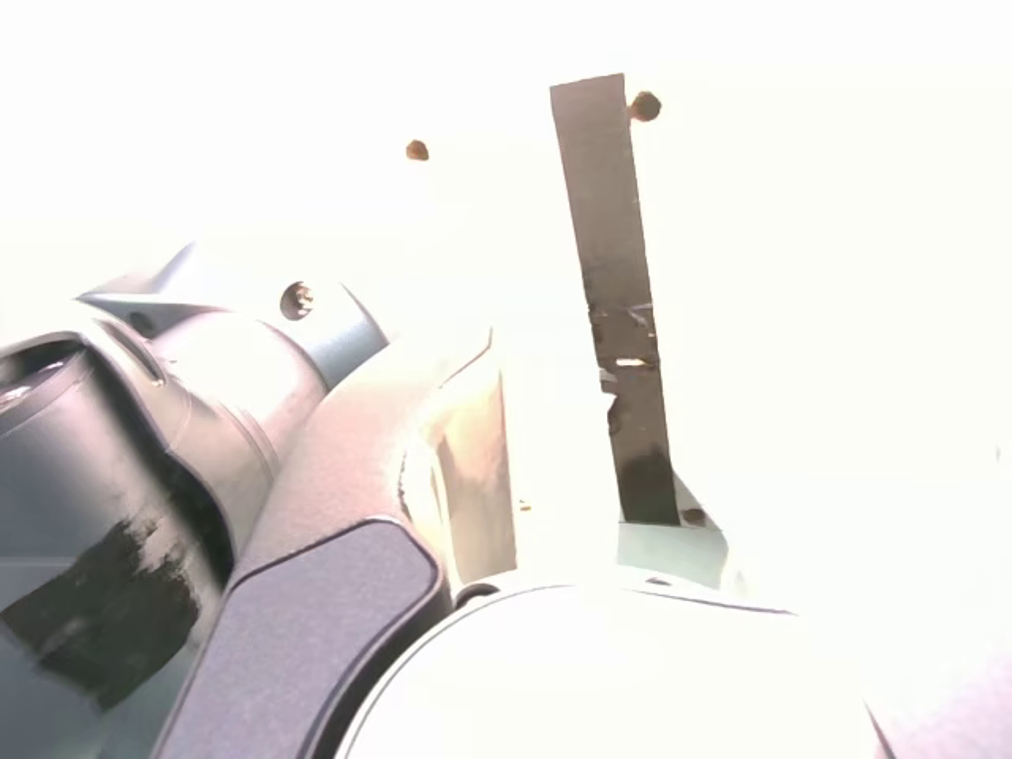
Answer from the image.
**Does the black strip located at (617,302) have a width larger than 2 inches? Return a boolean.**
false

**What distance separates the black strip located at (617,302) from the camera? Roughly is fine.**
approximately 7 inches

